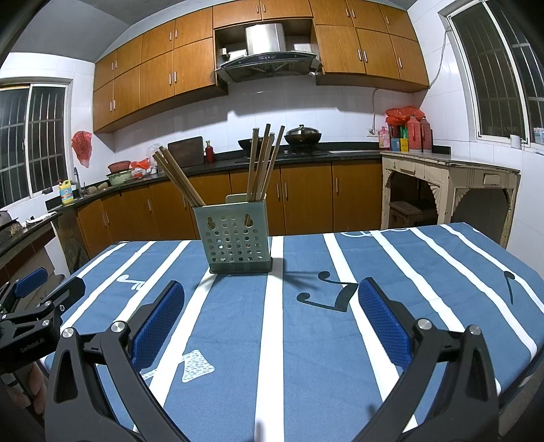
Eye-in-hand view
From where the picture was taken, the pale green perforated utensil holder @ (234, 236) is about 38.4 centimetres away.
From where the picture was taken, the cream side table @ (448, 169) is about 63.9 centimetres away.
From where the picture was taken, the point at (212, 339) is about 25.0 centimetres away.
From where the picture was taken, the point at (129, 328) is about 6.2 centimetres away.
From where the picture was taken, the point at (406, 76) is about 130.8 centimetres away.
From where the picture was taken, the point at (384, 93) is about 170.4 centimetres away.
